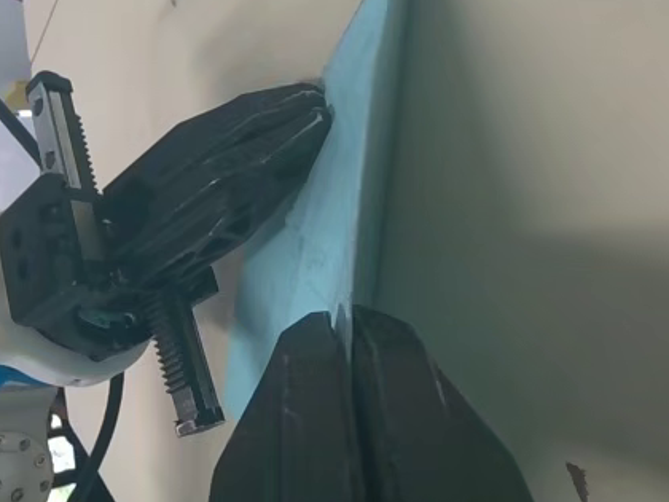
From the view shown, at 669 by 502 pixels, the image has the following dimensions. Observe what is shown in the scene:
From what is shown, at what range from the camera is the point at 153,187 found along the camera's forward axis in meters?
0.162

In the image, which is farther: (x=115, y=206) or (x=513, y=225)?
(x=115, y=206)

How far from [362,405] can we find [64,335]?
0.128 m

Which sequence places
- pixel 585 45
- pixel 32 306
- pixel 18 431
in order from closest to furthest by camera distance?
pixel 585 45 < pixel 32 306 < pixel 18 431

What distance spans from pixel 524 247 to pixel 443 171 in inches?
0.97

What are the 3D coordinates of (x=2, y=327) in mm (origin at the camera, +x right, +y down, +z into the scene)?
(-90, 21, 160)

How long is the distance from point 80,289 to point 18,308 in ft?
0.073

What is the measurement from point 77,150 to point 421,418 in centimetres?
15.4

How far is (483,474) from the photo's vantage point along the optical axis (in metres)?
0.064

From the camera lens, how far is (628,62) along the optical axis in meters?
0.093

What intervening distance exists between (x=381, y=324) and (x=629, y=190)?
1.64 inches

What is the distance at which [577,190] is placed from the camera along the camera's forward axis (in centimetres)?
9.9

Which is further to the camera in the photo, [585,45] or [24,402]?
[24,402]

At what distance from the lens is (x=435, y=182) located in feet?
0.415

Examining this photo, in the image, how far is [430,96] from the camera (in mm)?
124

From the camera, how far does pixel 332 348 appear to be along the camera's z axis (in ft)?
0.264

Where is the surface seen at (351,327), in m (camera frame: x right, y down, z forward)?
(0.002, 0.011, 0.087)

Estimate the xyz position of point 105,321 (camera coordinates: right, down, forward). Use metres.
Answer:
(-0.068, 0.021, 0.179)

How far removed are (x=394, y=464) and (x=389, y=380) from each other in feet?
0.040

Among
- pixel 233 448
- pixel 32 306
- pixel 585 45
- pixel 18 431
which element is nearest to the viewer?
pixel 233 448

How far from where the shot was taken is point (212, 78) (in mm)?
228

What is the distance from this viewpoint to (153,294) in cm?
17.2

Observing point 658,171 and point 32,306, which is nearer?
point 658,171
